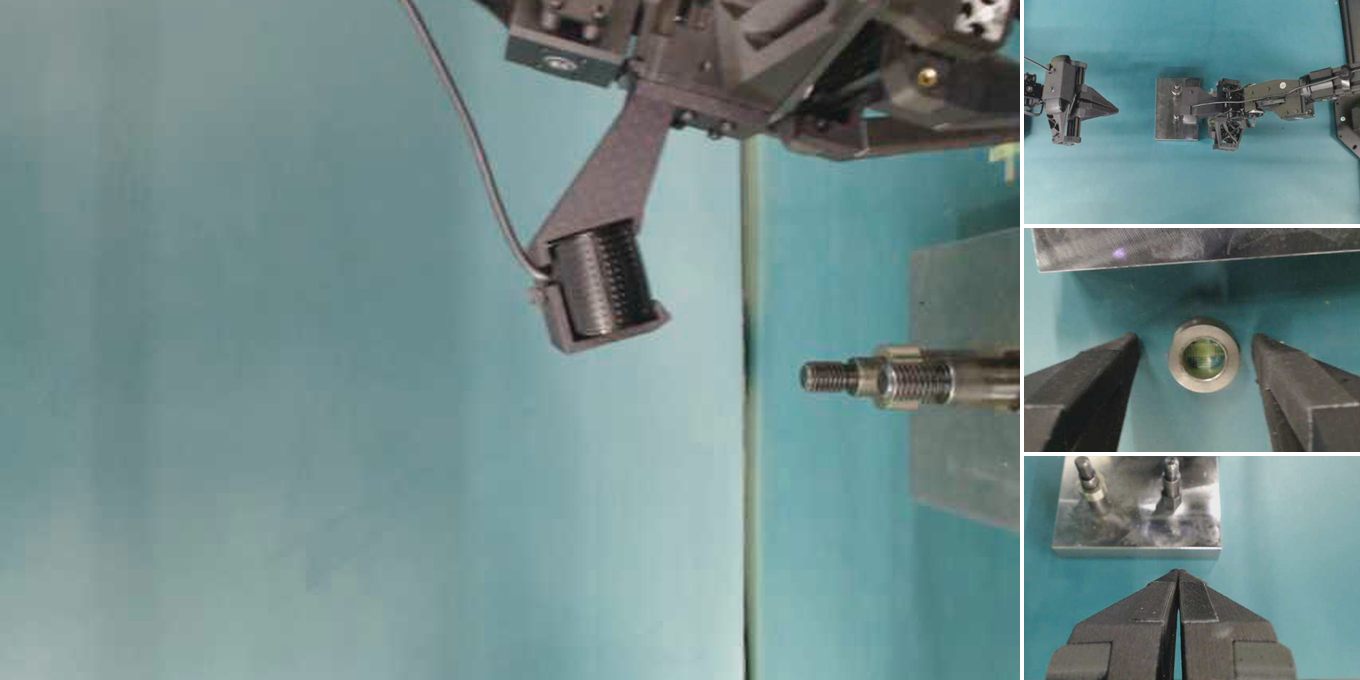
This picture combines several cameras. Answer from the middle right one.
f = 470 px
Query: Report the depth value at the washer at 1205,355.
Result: Maybe 17.2 cm.
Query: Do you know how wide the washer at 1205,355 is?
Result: Looks like 2.4 cm.
